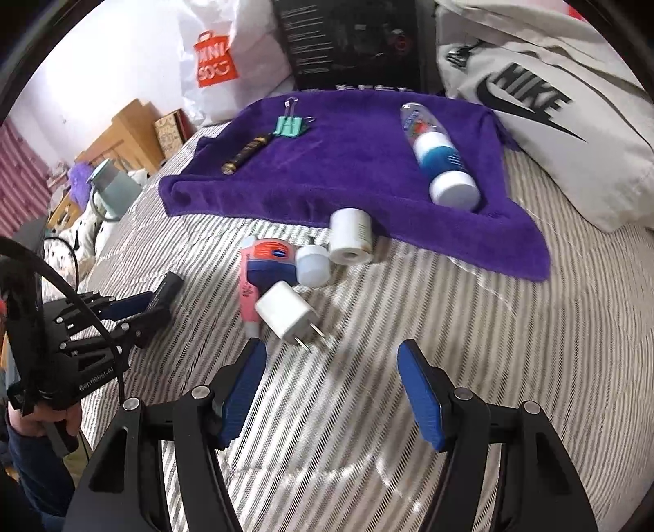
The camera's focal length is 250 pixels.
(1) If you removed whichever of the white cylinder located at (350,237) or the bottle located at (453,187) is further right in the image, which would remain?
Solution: the white cylinder
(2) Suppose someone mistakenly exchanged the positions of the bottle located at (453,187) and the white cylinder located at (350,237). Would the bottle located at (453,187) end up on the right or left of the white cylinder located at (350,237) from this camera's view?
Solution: left
